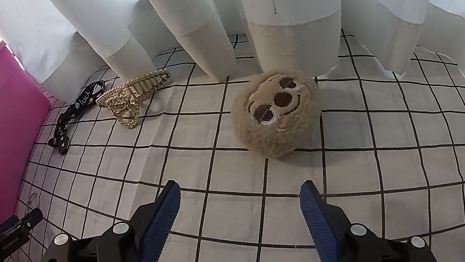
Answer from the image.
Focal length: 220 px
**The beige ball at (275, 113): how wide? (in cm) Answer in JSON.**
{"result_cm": 6.4}

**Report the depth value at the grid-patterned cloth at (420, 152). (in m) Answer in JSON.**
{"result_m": 0.149}

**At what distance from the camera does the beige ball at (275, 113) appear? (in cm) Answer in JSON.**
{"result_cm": 15.4}

